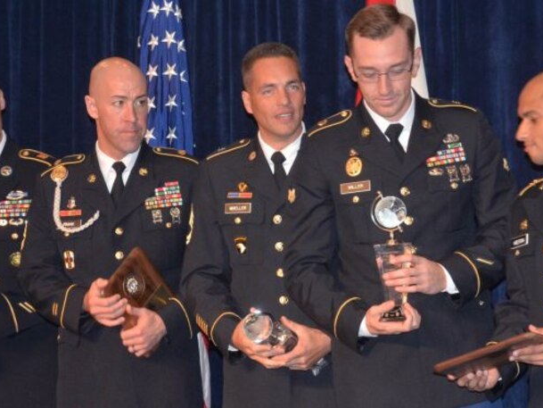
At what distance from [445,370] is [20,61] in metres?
3.99

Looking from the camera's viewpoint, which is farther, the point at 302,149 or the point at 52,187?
the point at 52,187

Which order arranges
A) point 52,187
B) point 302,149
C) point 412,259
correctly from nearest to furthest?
point 412,259, point 302,149, point 52,187

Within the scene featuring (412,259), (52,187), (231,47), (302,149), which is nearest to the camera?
(412,259)

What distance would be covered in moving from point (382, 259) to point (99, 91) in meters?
1.99

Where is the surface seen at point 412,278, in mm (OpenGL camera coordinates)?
(486, -258, -3561)

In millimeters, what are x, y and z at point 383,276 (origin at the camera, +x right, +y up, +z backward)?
(389, -250, -3574)

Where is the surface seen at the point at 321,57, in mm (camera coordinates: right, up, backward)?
(271, 795, -5620)

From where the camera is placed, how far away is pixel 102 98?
4.96 m

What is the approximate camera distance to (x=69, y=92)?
635cm

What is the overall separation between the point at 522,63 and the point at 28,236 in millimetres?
2549

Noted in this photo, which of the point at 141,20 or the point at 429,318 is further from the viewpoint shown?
the point at 141,20

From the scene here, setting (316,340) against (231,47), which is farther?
(231,47)

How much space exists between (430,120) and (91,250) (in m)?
1.71

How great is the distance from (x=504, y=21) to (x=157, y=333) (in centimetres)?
230

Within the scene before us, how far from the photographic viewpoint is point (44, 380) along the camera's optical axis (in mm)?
5205

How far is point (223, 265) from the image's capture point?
445cm

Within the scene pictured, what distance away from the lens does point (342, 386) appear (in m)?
3.86

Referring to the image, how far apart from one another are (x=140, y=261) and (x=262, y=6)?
204cm

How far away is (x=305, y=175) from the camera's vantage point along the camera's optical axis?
4072 millimetres

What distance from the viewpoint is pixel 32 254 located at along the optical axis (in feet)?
15.9

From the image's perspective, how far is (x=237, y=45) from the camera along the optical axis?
19.2 ft

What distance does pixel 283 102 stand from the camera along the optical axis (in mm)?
4570
